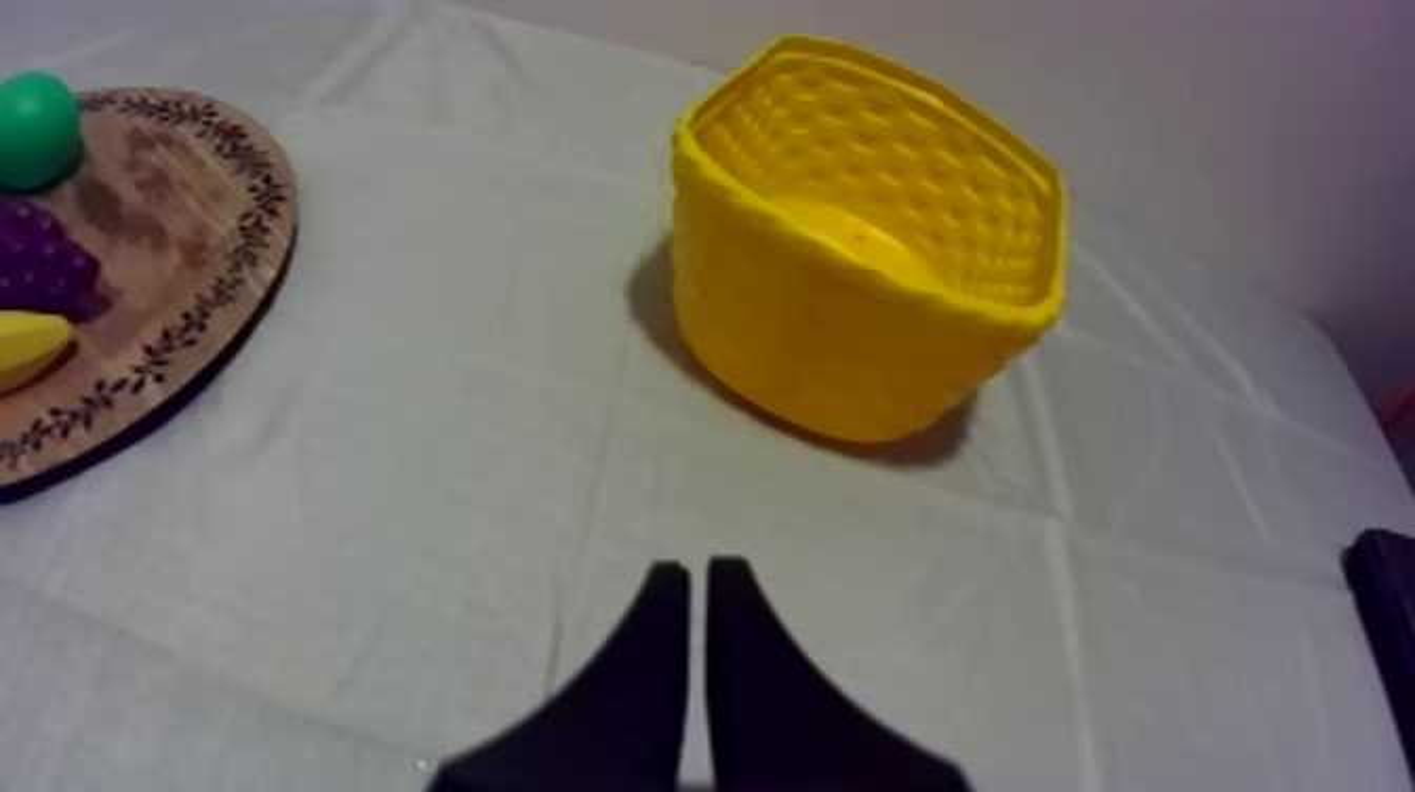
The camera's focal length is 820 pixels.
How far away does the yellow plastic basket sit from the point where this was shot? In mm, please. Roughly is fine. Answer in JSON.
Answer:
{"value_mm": 482}
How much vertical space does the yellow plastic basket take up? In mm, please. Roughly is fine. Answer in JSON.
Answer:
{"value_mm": 104}
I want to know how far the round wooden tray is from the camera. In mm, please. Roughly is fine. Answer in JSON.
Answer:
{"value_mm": 344}
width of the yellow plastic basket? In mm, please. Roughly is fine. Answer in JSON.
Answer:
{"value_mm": 164}
